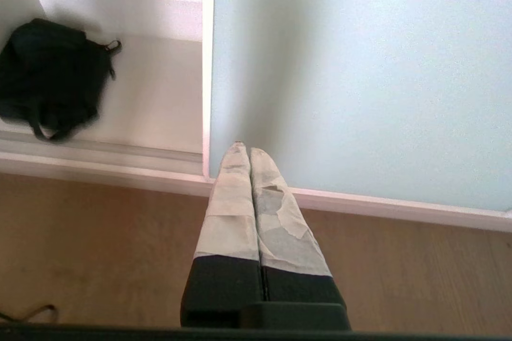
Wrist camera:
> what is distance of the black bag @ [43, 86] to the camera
86.6 centimetres
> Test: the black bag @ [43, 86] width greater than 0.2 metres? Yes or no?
Yes
